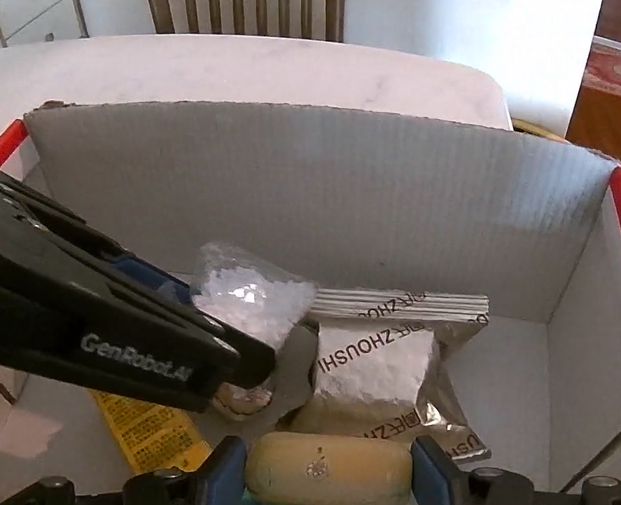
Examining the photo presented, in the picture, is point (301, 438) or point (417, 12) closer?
point (301, 438)

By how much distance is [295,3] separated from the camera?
1.058m

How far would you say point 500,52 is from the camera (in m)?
1.117

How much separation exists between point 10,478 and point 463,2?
1188 mm

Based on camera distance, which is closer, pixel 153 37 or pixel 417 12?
pixel 153 37

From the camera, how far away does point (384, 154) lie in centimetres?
21.3

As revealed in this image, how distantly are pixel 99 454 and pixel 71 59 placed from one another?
1.580ft

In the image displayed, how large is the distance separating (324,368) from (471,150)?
105mm

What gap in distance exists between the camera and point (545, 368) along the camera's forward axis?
238 millimetres

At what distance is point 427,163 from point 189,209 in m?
0.118

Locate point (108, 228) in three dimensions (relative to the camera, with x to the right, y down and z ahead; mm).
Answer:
(-112, -15, 276)

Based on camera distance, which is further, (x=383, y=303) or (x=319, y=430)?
(x=383, y=303)

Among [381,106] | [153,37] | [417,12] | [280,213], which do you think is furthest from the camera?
[417,12]

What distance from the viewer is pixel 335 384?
197 mm

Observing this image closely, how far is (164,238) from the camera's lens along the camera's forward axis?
0.897 ft

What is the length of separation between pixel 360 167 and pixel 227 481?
0.149m

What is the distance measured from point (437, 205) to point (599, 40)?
2.782 meters

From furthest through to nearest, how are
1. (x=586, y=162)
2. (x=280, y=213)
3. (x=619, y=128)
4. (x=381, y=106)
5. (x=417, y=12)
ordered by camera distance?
(x=619, y=128)
(x=417, y=12)
(x=381, y=106)
(x=280, y=213)
(x=586, y=162)

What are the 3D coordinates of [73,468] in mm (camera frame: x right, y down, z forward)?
(-114, 99, 214)

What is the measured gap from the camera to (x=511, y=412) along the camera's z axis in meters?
0.224

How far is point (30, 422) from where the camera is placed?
23.1cm

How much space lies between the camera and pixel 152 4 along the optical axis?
1.066 metres

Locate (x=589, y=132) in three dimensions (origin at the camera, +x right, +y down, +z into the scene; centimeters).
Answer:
(103.9, -48.7, 175.1)
